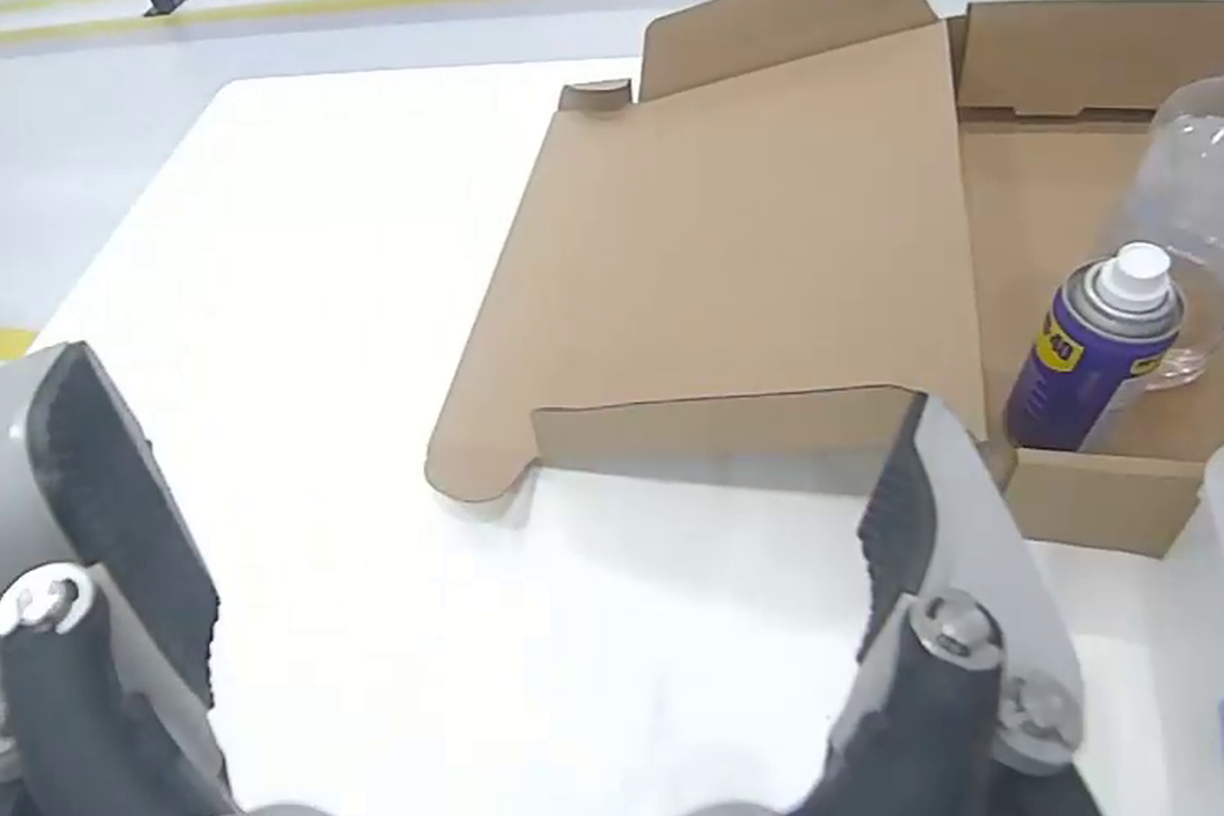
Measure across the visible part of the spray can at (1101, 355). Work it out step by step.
Actual span ~ 4.3 cm
Opposite edges: (1045, 318), (1141, 382)
Span in the image = sqrt((1141 - 1045)**2 + (382 - 318)**2) = 115 px
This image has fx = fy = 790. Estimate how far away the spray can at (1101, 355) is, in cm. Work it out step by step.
Distance = focal length * actual span / span in the image = 790 * 4.3 / 115 = 29.5 cm
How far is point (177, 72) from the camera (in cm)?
260.1
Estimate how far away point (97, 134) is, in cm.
246.0
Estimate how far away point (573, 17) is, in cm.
225.9
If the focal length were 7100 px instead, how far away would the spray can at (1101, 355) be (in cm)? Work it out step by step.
Distance = focal length * actual span / span in the image = 7100 * 4.3 / 115 = 265.5 cm
